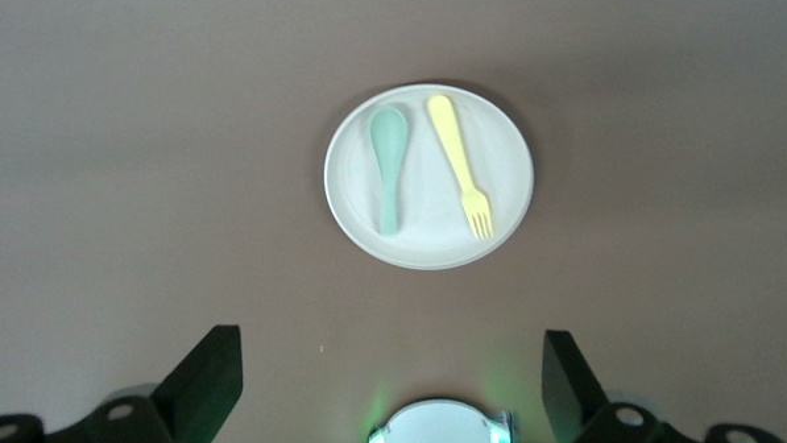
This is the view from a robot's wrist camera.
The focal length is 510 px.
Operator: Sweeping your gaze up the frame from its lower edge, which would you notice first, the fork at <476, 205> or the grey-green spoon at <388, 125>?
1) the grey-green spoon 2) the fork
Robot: 2)
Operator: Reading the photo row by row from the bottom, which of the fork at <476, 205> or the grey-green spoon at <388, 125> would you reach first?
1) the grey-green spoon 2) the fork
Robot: 2)
